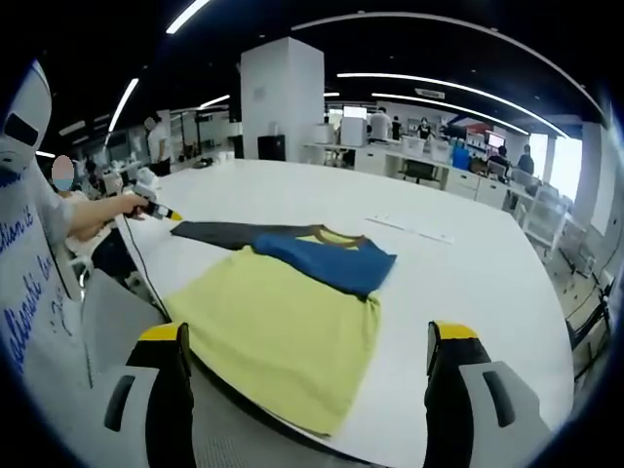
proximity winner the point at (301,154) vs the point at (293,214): point at (293,214)
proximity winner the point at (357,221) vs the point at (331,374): point at (331,374)
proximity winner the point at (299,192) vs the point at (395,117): point at (299,192)
